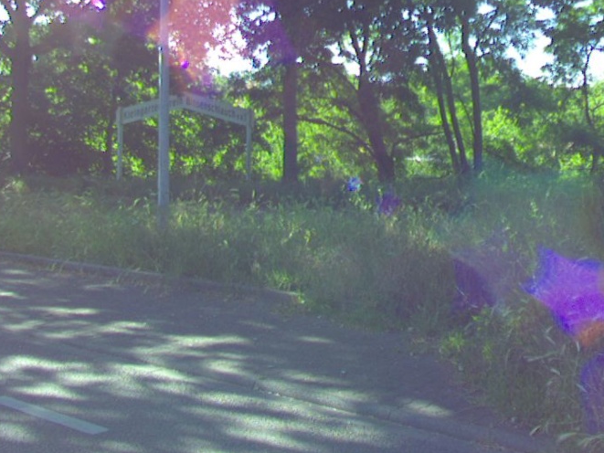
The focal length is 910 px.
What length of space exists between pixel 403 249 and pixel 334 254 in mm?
732

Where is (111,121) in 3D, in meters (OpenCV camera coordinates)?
(-6.35, -3.38, 29.87)

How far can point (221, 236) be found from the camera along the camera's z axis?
1025 cm

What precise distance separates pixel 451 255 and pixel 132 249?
399 cm

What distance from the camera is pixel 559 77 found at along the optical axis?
24333mm

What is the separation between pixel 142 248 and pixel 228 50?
27.5ft

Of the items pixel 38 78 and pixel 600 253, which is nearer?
pixel 600 253

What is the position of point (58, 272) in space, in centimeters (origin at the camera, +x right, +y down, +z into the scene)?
(-275, 49, 1028)

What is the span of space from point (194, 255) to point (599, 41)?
49.0ft

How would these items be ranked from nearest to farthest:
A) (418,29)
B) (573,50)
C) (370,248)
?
(370,248) < (418,29) < (573,50)

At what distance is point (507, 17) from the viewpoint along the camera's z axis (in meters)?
21.4

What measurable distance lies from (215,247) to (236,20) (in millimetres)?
9304

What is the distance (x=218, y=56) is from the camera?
17.5 m

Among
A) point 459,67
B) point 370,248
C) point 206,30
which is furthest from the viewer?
point 459,67

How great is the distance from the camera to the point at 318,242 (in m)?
9.36

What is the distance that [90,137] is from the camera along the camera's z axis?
26.5m

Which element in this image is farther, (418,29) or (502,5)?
(502,5)

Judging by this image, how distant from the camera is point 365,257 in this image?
26.2 ft

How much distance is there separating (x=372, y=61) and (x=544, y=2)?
4.51 meters

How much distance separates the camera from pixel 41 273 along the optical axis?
10.3m

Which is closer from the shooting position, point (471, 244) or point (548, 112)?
point (471, 244)

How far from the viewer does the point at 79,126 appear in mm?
26705

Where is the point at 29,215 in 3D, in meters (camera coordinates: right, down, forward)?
(-4.02, -0.15, 13.41)
